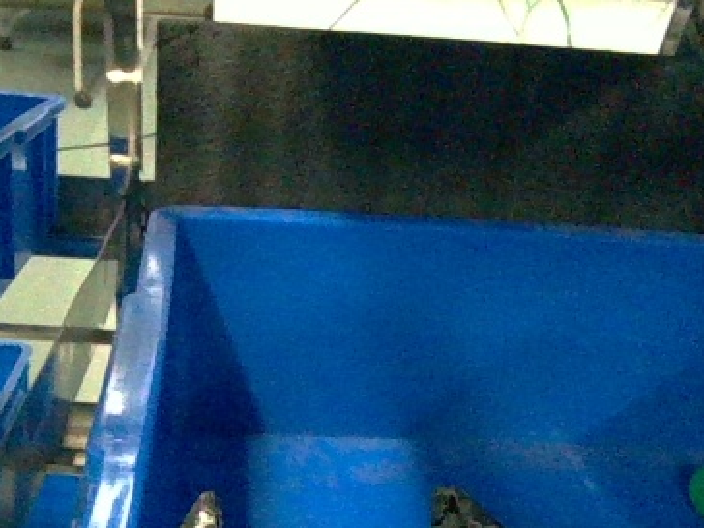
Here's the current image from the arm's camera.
<question>distance from camera to the spot at (49, 103)?
A) 860 millimetres
B) 552 millimetres</question>
<answer>A</answer>
<question>Which of these is closer to the viewer: the spot at (399, 41) or the spot at (130, 352)?
A) the spot at (130, 352)
B) the spot at (399, 41)</question>
<answer>A</answer>
<question>From where this photo was taken, how far away is the spot at (296, 405)?
A) 530 millimetres
B) 338 millimetres
C) 1300 millimetres
D) 830 millimetres</question>
<answer>A</answer>
